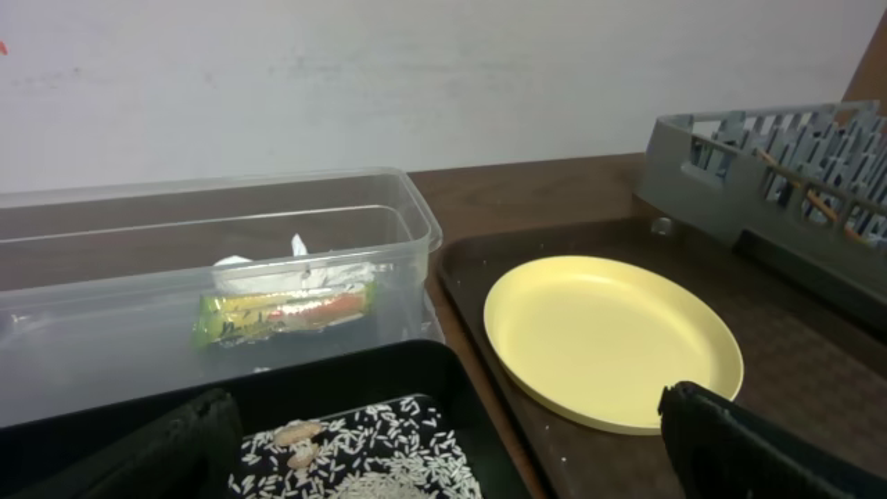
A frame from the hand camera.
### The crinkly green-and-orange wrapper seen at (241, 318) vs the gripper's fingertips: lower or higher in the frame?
Higher

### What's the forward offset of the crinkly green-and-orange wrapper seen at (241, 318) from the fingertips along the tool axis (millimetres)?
143 millimetres

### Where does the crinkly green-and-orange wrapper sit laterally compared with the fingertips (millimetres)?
Left by 118 millimetres

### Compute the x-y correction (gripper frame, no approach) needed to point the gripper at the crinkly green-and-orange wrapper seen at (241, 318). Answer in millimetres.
Left by 118 millimetres and down by 76 millimetres

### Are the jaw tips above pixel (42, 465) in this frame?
Yes

